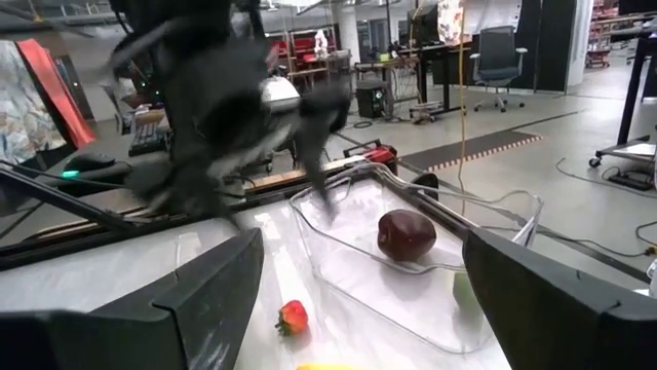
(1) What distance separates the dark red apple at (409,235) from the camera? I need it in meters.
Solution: It's roughly 0.409 m from the lens.
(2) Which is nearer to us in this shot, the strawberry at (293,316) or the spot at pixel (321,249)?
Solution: It's the strawberry at (293,316).
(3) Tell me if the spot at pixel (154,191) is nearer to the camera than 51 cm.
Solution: Yep.
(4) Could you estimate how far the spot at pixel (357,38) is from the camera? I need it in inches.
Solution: Its depth is about 203.3 in.
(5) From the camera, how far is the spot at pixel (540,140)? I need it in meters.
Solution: The depth is 3.561 m.
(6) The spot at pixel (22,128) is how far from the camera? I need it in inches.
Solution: It's 121.4 in away.
